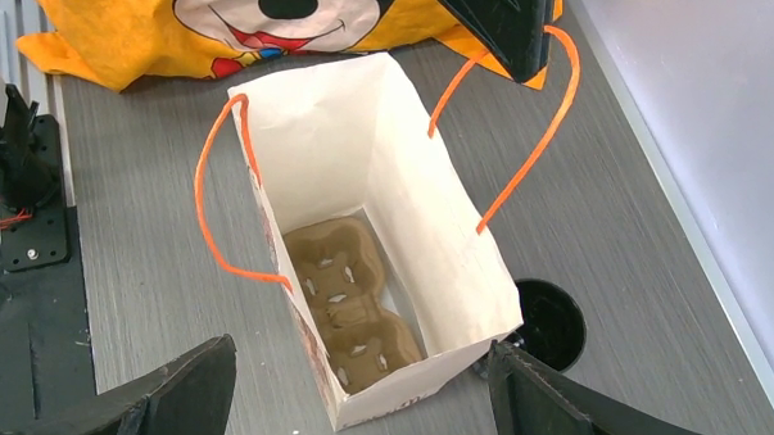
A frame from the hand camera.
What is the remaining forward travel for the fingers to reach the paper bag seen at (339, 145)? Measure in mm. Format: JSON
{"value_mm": 282}

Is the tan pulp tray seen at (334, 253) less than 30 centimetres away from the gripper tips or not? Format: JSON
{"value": false}

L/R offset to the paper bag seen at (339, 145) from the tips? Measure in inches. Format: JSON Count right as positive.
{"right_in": -0.9}

